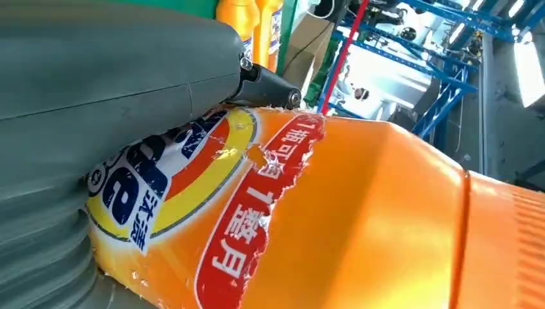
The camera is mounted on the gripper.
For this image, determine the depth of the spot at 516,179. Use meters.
2.49
